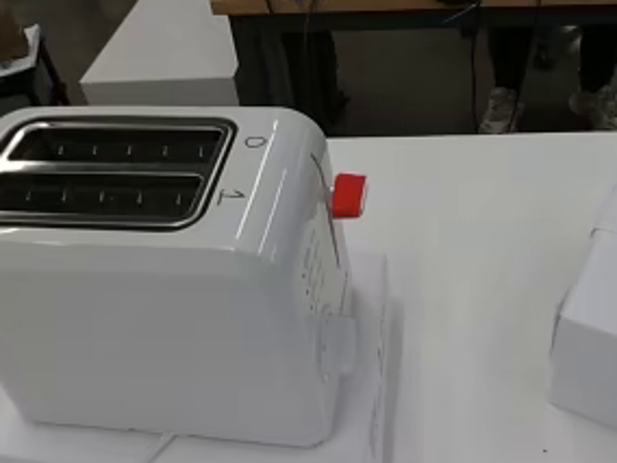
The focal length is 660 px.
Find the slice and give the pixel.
I don't see any slice in this image.
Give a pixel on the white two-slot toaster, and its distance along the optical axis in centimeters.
(148, 274), 35.4cm
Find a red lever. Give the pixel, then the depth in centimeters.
(350, 196), 41.9cm
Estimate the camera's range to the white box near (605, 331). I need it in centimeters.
I'd say 43.5cm.
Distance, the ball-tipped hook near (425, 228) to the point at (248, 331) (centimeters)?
I can't spot any ball-tipped hook.
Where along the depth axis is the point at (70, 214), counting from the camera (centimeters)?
Roughly 37.4cm from the viewpoint.
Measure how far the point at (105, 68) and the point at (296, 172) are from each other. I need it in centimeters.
Around 140.8cm.
